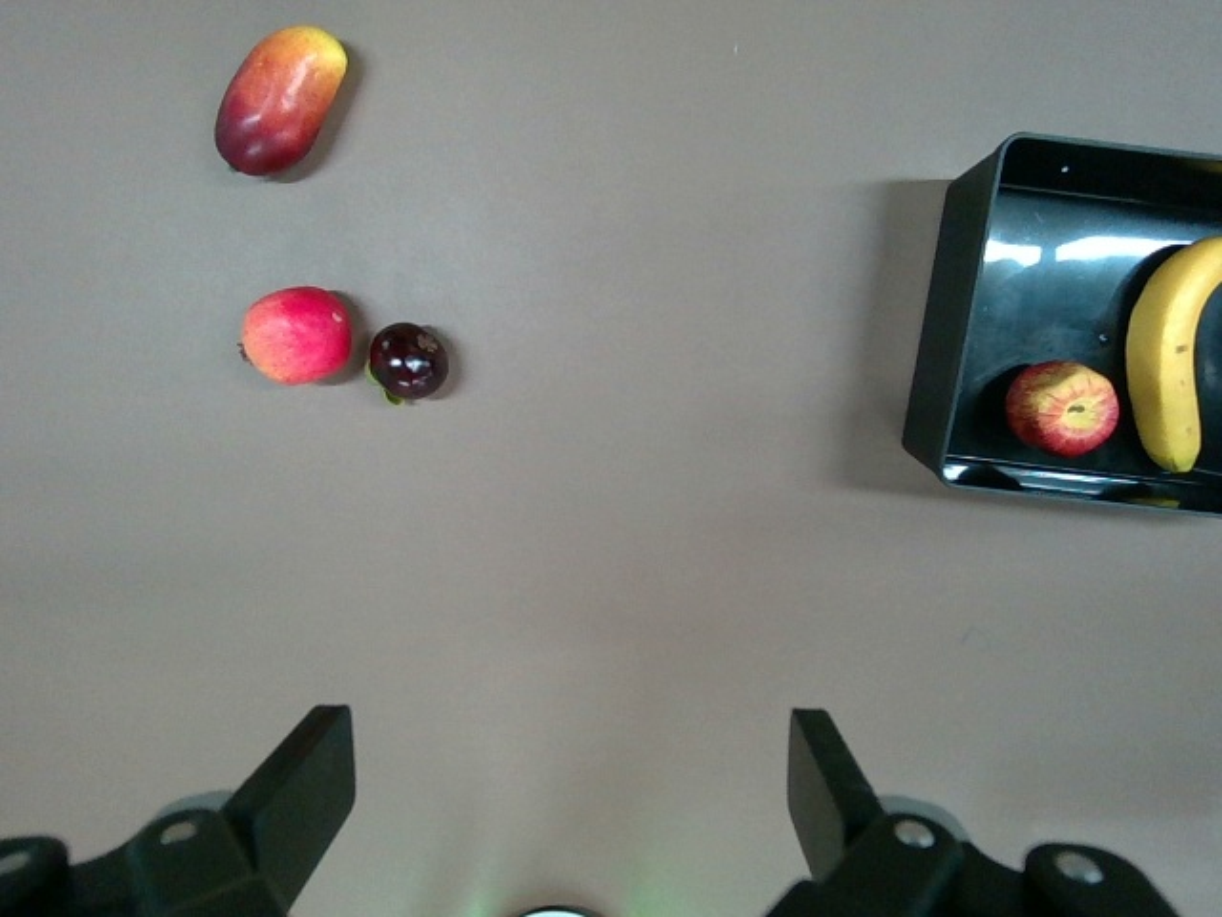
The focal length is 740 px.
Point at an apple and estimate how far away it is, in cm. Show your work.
Location: (1064, 409)
Edges: (1048, 450), (1077, 363)
Size in pixels = sqrt((1077 - 1048)**2 + (450 - 363)**2) = 92 px
True size ~ 6.8 cm
Depth = focal length * true size / size in pixels = 740 * 6.8 / 92 = 54.7 cm
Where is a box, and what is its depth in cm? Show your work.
Location: (936, 323)
Edges: (1059, 495), (1098, 144)
Size in pixels = sqrt((1098 - 1059)**2 + (495 - 144)**2) = 353 px
True size ~ 28.1 cm
Depth = focal length * true size / size in pixels = 740 * 28.1 / 353 = 58.9 cm
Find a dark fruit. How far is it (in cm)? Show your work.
Location: (407, 360)
Edges: (369, 362), (447, 362)
Size in pixels = 447 - 369 = 78 px
True size ~ 5.9 cm
Depth = focal length * true size / size in pixels = 740 * 5.9 / 78 = 56.0 cm
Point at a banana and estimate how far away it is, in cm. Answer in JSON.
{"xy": [1169, 354], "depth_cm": 56.7}
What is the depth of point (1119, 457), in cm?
62.5
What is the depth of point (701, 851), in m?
0.70
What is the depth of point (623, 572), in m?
0.65
